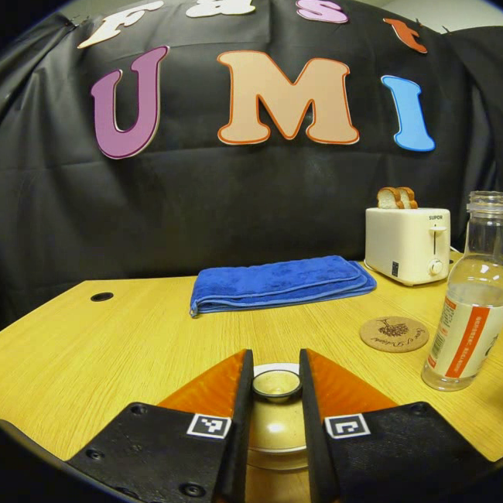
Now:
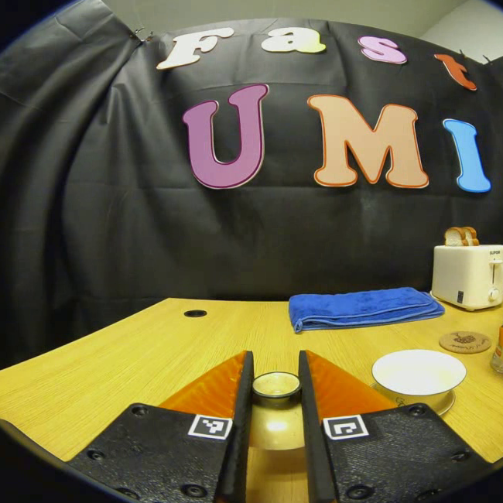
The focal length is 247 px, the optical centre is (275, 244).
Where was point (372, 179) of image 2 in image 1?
[289, 134]
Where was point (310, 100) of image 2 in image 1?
[221, 56]
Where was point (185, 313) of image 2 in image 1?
[92, 298]
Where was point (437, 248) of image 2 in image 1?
[369, 211]
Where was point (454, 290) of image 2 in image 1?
[388, 260]
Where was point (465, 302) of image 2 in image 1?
[401, 276]
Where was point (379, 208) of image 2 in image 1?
[299, 167]
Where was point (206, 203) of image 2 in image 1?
[110, 175]
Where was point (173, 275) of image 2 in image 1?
[85, 256]
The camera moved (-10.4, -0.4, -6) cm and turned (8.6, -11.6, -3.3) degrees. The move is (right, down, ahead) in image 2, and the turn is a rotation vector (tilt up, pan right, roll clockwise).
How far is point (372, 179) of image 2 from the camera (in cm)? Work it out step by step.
Match in image 1: (289, 134)
Lens distortion: too large to triangulate
Depth: about 60.7 cm
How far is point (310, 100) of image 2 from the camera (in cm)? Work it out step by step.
Match in image 1: (221, 56)
Lens distortion: too large to triangulate
Depth: about 59.5 cm
